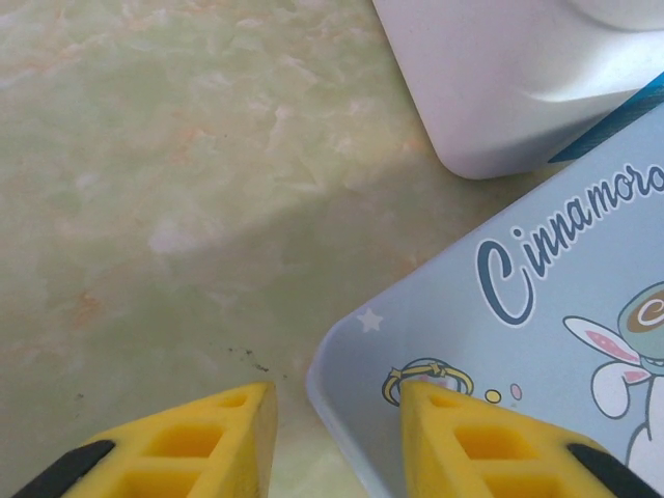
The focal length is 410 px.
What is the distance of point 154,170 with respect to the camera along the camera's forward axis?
0.619 feet

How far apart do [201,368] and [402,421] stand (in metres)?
0.096

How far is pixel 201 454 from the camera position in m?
0.073

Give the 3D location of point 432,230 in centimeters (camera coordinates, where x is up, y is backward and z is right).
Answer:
(0.9, -19.8, 4.9)

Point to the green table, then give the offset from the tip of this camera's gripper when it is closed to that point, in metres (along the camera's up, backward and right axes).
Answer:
(156, 208), offset (0.048, -0.087, -0.080)

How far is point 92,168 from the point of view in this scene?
185mm

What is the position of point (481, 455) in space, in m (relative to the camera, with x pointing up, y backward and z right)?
(-0.037, -0.072, 0.027)

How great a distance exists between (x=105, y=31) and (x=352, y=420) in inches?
9.17

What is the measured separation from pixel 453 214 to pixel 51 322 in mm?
183

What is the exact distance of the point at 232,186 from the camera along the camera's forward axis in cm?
19.2

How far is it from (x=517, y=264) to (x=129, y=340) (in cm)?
14.4

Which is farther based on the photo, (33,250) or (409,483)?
(33,250)

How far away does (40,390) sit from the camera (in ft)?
0.493

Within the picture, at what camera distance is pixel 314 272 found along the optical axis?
0.182 meters

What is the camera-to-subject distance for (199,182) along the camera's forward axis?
190 mm

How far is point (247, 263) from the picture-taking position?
17.9 cm

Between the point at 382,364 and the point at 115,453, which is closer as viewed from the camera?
the point at 115,453

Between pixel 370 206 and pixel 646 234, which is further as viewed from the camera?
pixel 370 206
